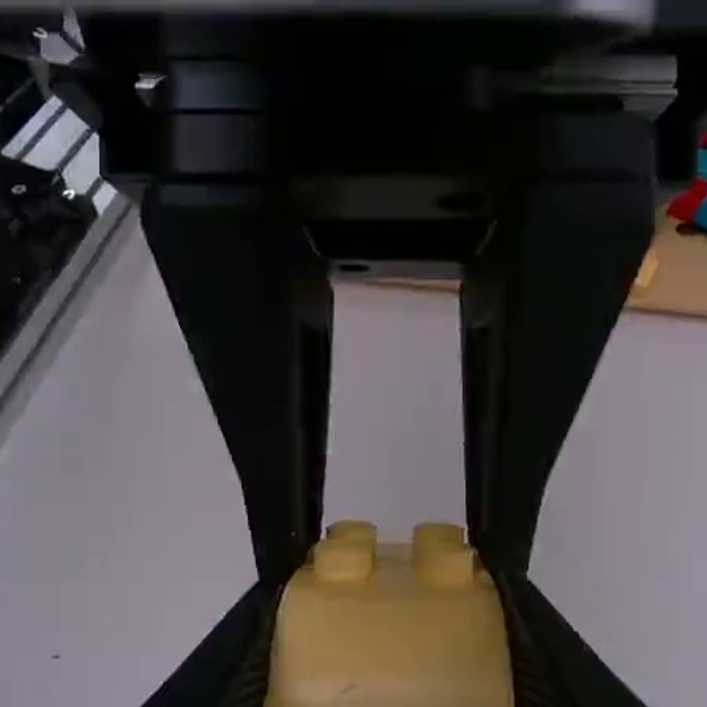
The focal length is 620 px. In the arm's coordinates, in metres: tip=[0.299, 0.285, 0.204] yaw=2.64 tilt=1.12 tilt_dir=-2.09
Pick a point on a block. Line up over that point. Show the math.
Block: at (390, 671)
Going straight down, the gripper lands at: (396, 613)
Offset right in the image: about 0.000 m
Offset up in the image: about -0.012 m
Image right, in the arm's axes = (cos(yaw), sin(yaw)) = (cos(2.64), sin(2.64)) = (-0.877, 0.481)
Image up, in the arm's axes = (-sin(yaw), cos(yaw)) = (-0.481, -0.877)
Move = offset right * image right + offset up * image up = 0.000 * (-0.877, 0.481) + (-0.012) * (-0.481, -0.877) = (0.006, 0.011) m
New position = tip + move = (0.299, 0.285) + (0.006, 0.011) = (0.305, 0.296) m
Length of the move = sqrt(0.006^2 + 0.011^2) = 0.013 m
Lined up before the move (within 0.02 m)? 0.013 < 0.02, so yes
